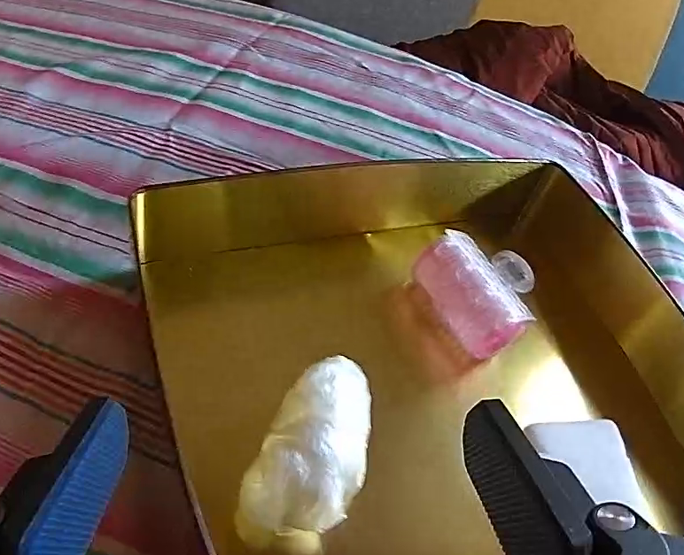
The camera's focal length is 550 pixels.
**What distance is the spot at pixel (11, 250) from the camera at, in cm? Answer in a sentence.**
The camera sees the spot at pixel (11, 250) at a depth of 25.1cm.

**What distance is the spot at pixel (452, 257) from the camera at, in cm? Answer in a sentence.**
The camera sees the spot at pixel (452, 257) at a depth of 28.1cm.

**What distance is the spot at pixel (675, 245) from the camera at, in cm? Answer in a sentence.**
The camera sees the spot at pixel (675, 245) at a depth of 42.9cm.

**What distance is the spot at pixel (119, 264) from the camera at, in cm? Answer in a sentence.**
The camera sees the spot at pixel (119, 264) at a depth of 26.6cm.

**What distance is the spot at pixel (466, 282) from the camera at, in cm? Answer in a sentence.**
The camera sees the spot at pixel (466, 282) at a depth of 27.4cm.

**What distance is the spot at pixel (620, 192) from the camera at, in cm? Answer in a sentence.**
The camera sees the spot at pixel (620, 192) at a depth of 48.1cm.

